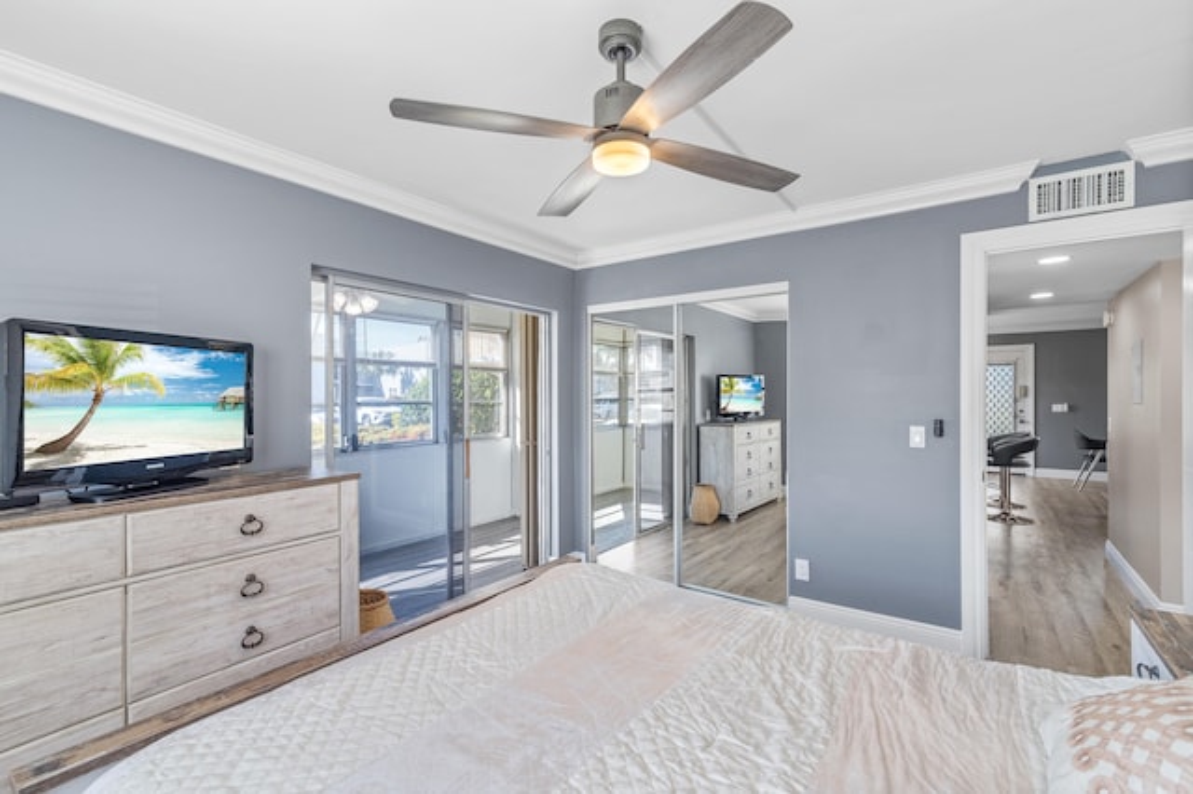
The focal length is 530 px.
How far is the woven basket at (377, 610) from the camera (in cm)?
276.4
